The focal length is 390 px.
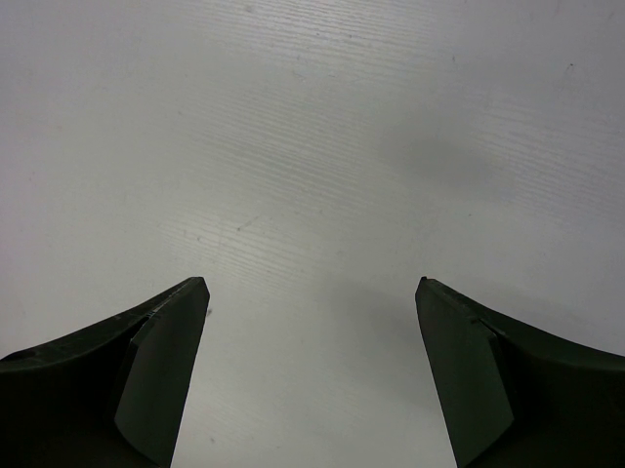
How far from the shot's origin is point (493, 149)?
209 millimetres

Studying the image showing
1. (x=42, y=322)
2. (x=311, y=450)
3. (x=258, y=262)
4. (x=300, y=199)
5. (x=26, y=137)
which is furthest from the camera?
(x=42, y=322)

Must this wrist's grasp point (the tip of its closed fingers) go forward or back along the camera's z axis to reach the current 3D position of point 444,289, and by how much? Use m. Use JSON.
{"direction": "back", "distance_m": 0.023}

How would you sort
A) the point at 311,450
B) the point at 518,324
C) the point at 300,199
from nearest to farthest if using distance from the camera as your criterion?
the point at 518,324
the point at 300,199
the point at 311,450

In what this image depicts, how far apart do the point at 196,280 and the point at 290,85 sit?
0.148m

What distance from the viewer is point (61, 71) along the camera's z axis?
0.293 m

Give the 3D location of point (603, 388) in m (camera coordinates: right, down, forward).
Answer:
(0.040, 0.021, 0.052)

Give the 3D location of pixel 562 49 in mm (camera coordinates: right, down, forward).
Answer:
(126, -91, 189)

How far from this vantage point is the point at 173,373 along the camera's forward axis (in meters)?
0.115

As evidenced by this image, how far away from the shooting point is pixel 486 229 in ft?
0.722

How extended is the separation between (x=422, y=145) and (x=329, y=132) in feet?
0.184

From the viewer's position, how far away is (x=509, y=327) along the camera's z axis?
92 millimetres

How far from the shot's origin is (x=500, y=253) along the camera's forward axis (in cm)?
22.1

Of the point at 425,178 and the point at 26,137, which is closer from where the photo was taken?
the point at 425,178

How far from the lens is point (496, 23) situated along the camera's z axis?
0.195m

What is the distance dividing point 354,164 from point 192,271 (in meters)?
0.150

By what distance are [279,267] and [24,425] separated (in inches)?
8.38

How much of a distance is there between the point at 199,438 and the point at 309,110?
293 mm

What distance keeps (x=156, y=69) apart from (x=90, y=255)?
0.169m

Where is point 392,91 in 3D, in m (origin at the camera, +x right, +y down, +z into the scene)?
(0.047, -0.081, 0.219)

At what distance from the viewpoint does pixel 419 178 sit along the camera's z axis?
0.741 ft

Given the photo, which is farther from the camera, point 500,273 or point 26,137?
point 26,137

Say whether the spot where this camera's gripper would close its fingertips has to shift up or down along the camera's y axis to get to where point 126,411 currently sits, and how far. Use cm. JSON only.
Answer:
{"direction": "down", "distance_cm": 2.0}

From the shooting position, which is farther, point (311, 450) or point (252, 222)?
point (311, 450)

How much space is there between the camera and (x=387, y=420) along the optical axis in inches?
10.71

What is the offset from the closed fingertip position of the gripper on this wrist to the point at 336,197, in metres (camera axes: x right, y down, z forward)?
(0.017, -0.043, 0.096)

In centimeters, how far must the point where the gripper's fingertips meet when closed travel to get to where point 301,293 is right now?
12.3
